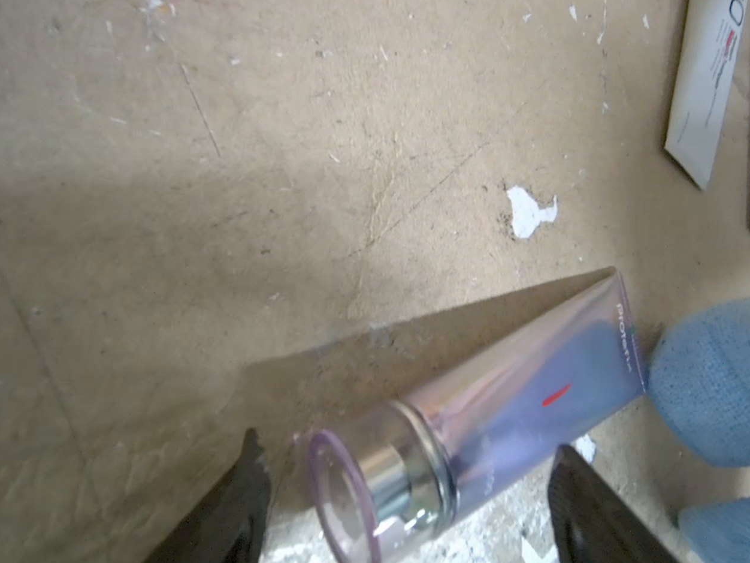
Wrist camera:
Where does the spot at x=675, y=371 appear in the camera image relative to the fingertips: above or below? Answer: Above.
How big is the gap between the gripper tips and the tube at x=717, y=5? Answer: 12.3 inches.
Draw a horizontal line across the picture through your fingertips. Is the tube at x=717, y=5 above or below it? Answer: Above.
